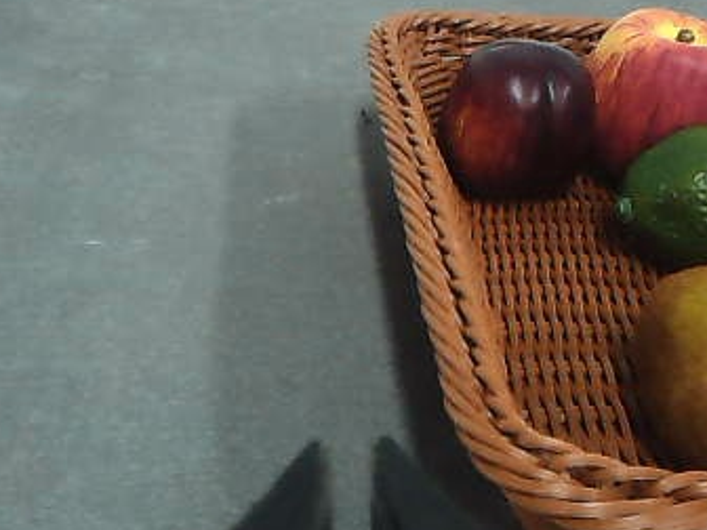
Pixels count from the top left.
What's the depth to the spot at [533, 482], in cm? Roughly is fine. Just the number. 20
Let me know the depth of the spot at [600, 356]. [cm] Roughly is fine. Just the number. 32
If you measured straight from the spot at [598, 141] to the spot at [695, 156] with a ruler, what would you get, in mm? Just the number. 58
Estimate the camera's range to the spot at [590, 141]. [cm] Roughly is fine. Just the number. 39
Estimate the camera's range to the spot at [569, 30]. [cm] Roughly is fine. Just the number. 43
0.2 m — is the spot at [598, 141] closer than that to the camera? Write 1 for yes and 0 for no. 0
